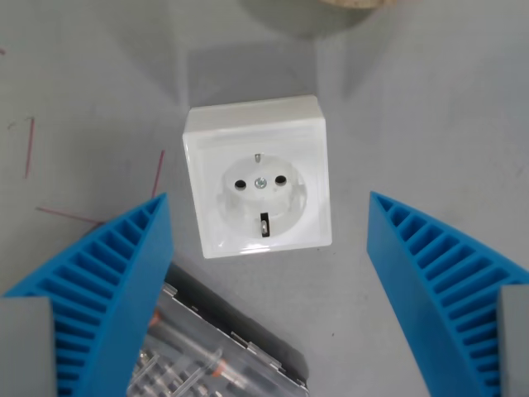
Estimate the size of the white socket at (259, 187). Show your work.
Real span ≈ 7.3 cm
Opposite edges: (250, 102), (267, 250)
Span in the image = √((267 - 250)² + (250 - 102)²) = 149 px
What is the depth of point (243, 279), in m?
0.295
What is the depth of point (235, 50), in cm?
24.2
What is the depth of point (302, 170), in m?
0.215
